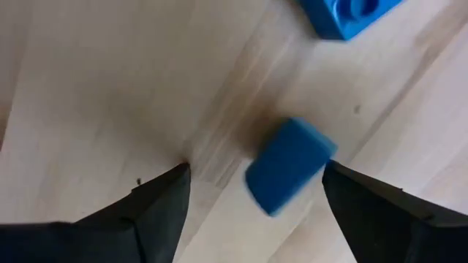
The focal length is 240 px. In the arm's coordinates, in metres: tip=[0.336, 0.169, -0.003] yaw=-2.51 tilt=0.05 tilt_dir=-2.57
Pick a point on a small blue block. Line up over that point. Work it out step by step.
Small blue block: at (300, 150)
Going straight down, the gripper lands at: (257, 172)
Offset right in the image ≈ 0.013 m
Offset up in the image ≈ 0.019 m
Image right, in the arm's axes = (cos(yaw), sin(yaw)) = (cos(-2.51), sin(-2.51)) = (-0.807, -0.590)
Image up, in the arm's axes = (-sin(yaw), cos(yaw)) = (0.590, -0.807)
Move = offset right × image right + offset up × image up = 0.013 × (-0.807, -0.590) + 0.019 × (0.590, -0.807) = (0.001, -0.023) m
New position = tip + move = (0.336, 0.169) + (0.001, -0.023) = (0.337, 0.146) m
Length of the move = √(0.001² + (-0.023)²) = 0.023 m
Already lined up (within 0.02 m)? 0.023 ≥ 0.02, so no
